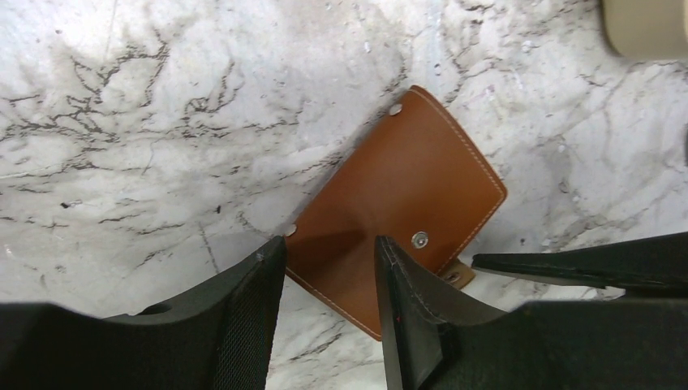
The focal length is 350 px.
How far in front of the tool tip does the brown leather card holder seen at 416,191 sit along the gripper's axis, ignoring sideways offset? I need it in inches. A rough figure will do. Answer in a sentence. The approach depth from the fingertips to the brown leather card holder seen at 416,191 is about 1 in.
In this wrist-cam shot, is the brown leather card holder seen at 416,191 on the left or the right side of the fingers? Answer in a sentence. To center on the brown leather card holder seen at 416,191, the arm must translate right.
